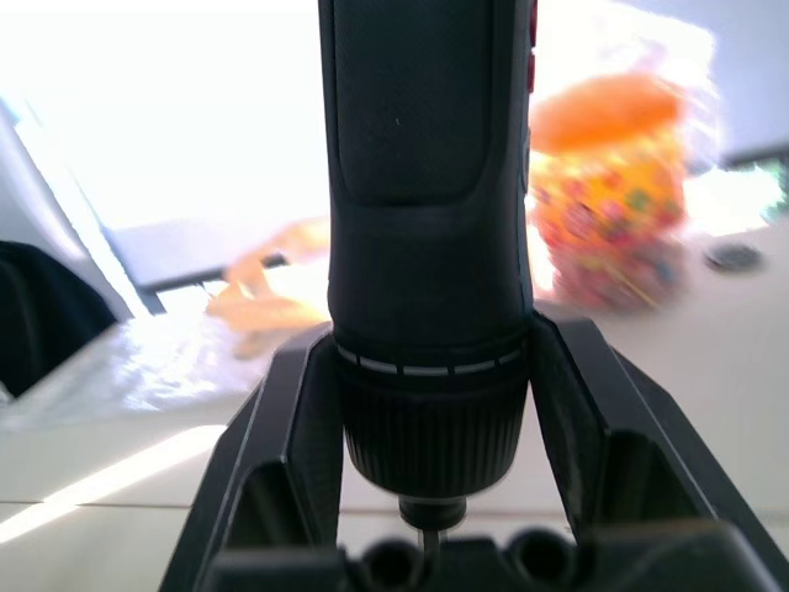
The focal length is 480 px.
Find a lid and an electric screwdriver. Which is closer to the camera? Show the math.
Lid: pixel (607, 110), depth ~ 39.5 cm
Electric screwdriver: pixel (425, 77), depth ~ 6.8 cm
Compare the depths: 6.8 < 39.5
Closer to the camera: electric screwdriver
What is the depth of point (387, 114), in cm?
7.2
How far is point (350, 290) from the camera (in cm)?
8.2
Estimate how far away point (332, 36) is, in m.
0.073
